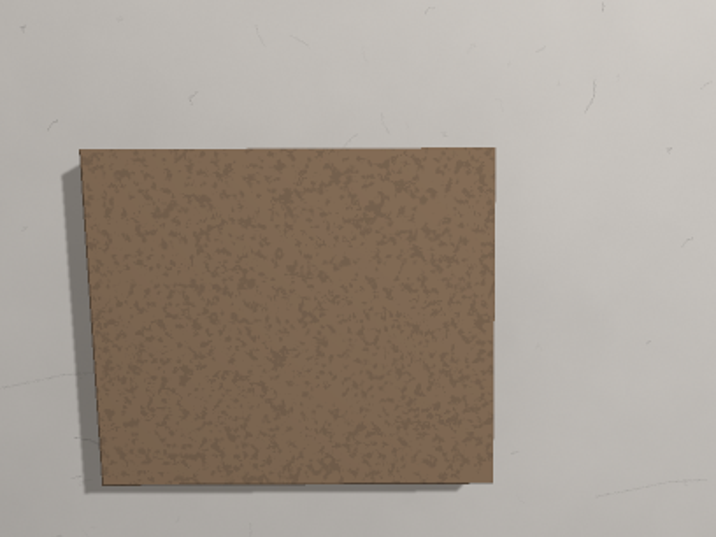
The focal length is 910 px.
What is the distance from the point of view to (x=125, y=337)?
0.272m

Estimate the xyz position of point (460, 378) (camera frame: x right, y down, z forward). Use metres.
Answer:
(0.031, 0.033, 0.266)

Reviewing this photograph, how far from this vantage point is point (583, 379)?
0.286m

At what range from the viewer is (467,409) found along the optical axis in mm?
267

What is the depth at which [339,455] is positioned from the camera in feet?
0.893

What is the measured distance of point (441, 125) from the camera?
0.279 meters

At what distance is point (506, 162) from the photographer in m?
0.279

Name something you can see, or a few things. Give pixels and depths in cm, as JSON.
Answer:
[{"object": "box", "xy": [292, 315], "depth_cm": 26.8}]

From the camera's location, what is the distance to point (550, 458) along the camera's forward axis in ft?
0.952

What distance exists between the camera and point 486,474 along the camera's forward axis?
0.884 ft

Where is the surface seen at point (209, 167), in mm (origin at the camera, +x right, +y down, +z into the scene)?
(-42, -28, 264)
